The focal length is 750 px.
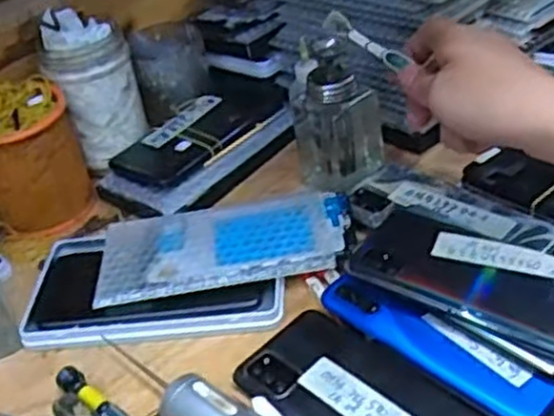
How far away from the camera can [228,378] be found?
471 mm

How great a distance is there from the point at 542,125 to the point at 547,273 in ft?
0.313

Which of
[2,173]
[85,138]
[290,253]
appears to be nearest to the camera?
[290,253]

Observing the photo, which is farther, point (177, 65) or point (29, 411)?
point (177, 65)

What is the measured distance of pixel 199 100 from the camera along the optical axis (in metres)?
0.694

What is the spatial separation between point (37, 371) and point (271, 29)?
1.226ft

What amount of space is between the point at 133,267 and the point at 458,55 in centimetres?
26.7

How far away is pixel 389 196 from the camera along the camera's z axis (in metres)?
0.569

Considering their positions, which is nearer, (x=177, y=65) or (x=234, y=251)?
(x=234, y=251)

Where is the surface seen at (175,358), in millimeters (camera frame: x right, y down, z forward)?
(-66, 99, 497)

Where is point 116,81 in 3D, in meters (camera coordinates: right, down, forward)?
(-0.132, -0.105, 0.630)

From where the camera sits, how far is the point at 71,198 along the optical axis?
633 millimetres

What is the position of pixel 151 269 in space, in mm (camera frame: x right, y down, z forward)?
(-89, 44, 538)

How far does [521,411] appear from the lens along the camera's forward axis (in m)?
0.405

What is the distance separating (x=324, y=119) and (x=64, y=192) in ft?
0.727

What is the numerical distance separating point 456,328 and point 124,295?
0.226 meters

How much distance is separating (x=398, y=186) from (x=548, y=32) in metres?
0.220

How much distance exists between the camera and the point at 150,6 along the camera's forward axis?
72.5cm

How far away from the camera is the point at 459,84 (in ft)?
1.431

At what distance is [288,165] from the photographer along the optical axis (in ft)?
2.162

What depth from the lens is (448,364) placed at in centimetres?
43.9

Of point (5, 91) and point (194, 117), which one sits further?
point (194, 117)

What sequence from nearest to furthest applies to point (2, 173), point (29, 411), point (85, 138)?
point (29, 411)
point (2, 173)
point (85, 138)
